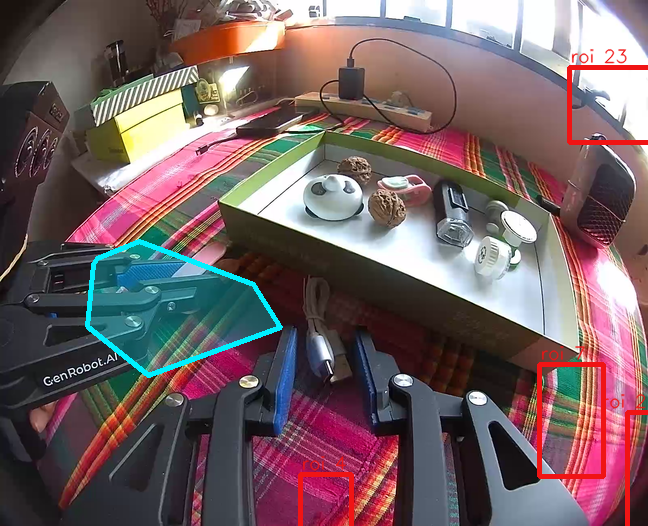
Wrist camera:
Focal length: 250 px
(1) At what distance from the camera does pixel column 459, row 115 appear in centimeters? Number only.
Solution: 37.0
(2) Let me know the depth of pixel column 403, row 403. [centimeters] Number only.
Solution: 6.7
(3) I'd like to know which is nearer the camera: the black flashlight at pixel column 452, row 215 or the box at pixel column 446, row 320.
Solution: box
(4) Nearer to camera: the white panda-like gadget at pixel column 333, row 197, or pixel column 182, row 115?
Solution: white panda-like gadget at pixel column 333, row 197
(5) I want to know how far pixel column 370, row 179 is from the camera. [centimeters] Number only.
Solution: 22.1
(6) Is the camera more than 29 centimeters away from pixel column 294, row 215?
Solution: no
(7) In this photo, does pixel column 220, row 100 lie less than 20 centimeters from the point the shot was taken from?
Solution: no
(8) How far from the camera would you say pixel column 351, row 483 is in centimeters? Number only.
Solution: 8.1
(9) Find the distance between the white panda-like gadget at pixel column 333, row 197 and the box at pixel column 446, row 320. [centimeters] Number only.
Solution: 11.4
